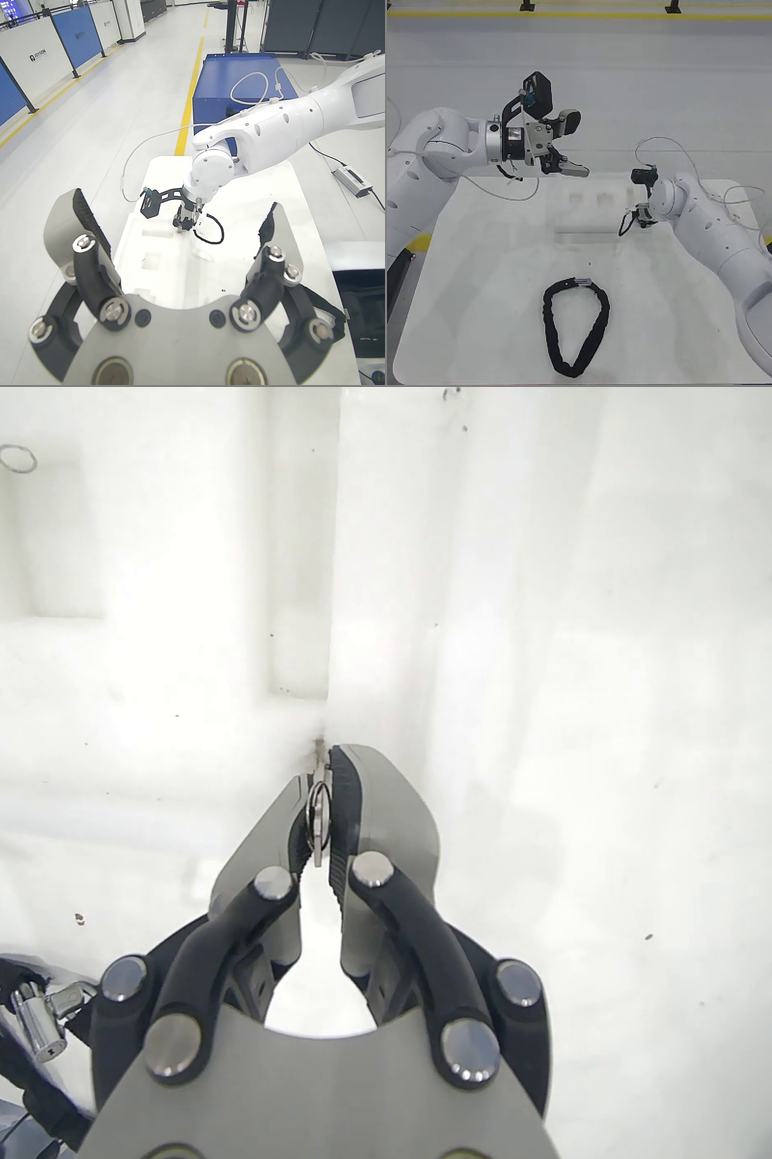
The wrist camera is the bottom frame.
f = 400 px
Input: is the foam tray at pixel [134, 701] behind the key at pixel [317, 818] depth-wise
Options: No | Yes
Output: Yes
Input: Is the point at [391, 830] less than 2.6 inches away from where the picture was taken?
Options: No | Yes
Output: No
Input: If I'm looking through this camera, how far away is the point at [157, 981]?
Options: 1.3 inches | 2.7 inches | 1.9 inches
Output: 2.7 inches
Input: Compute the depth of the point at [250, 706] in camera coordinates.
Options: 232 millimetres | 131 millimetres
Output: 131 millimetres
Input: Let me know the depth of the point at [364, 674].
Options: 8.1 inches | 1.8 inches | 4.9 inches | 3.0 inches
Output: 4.9 inches
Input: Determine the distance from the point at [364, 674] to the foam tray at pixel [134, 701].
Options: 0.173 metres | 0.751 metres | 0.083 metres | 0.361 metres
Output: 0.083 metres
